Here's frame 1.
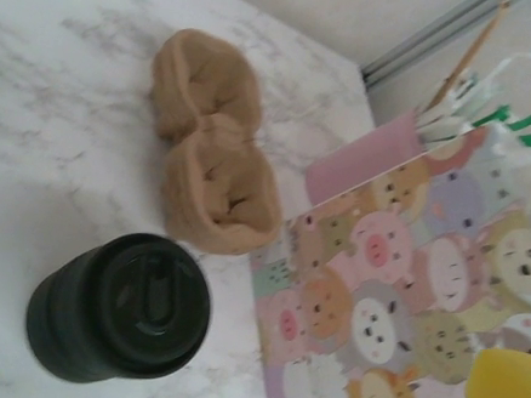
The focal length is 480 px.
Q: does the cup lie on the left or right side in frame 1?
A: left
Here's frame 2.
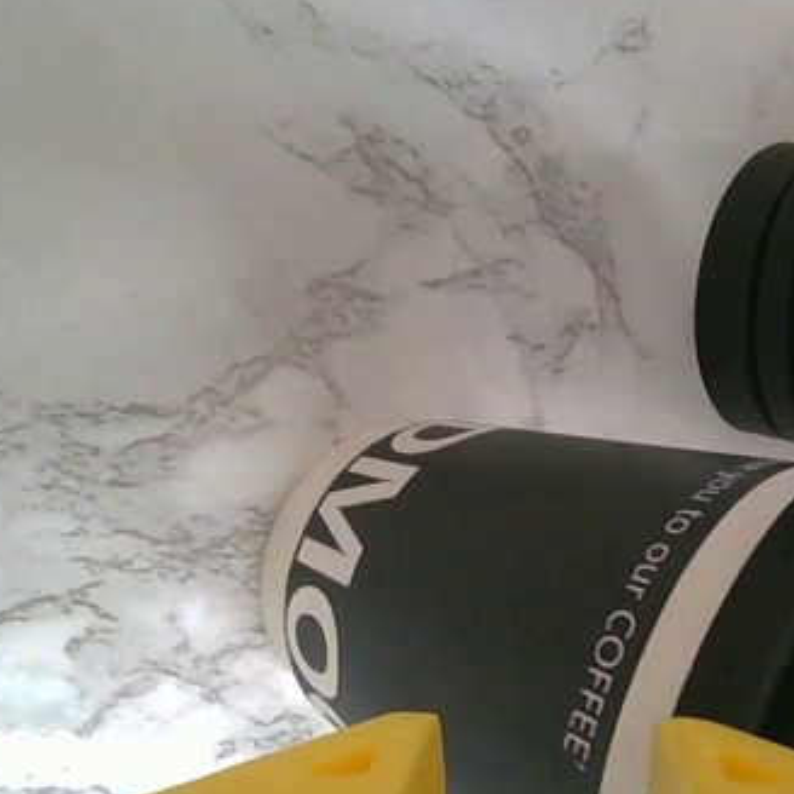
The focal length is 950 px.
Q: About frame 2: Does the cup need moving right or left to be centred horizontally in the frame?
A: left
